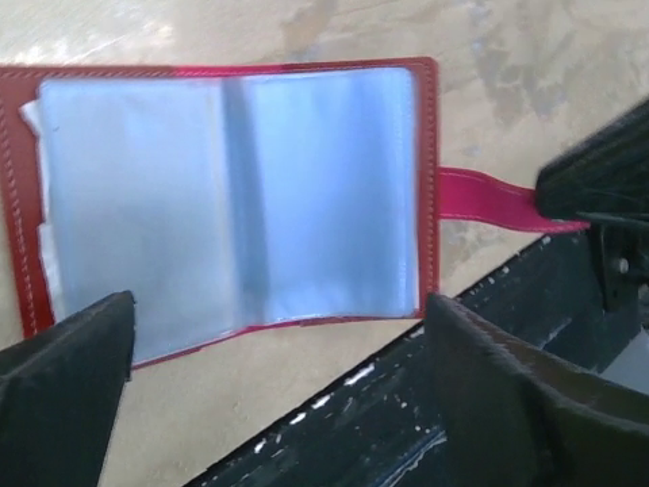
**Question:** Which has the lower depth value, the surface at [237, 349] or the surface at [407, 455]?
**Answer:** the surface at [237, 349]

**Question:** Which has the lower depth value, the surface at [34, 89] or the surface at [100, 379]?
**Answer:** the surface at [100, 379]

**Question:** Which has the lower depth value, the surface at [258, 126] or the surface at [287, 445]?
**Answer:** the surface at [258, 126]

**Question:** If I'm looking through this camera, how far away is the surface at [143, 42]?
**Answer:** 17.2 cm

**Question:** How far are the surface at [34, 89] and the surface at [258, 126] from each other?
**Answer:** 7.4 cm

**Question:** The surface at [100, 379] is how far from the surface at [287, 445]?
**Answer:** 12.9 cm

**Question:** What is the direct line distance between the surface at [237, 349] and the surface at [143, 42]?
**Answer:** 12.0 cm

